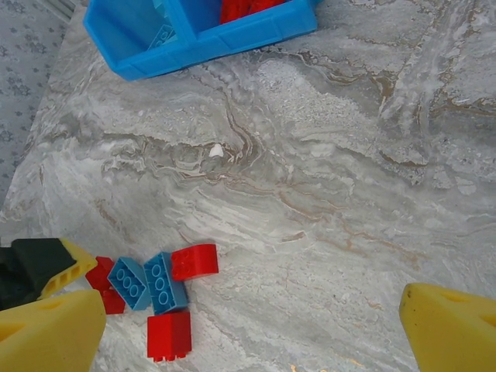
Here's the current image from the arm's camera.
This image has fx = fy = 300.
Prompt: Along whichever side is longest, how long is the red lego near x=195, y=261, in m? Digits only.
Response: 0.052

Prompt: Which is closer to the camera if you compare the red lego near x=195, y=261 and the bright blue plastic bin near x=145, y=38?
Response: red lego

Prompt: Would a 0.014m slot accommodate the red lego near x=195, y=261 widthwise?
Response: no

Prompt: Any idea how far the bright blue plastic bin near x=145, y=38 is from the red lego near x=195, y=261, in m? Digits only.
Response: 0.379

Prompt: What's the distance to the small light-blue rectangular plastic brick near x=126, y=277 from the camera position, in m? Digits only.
Response: 0.358

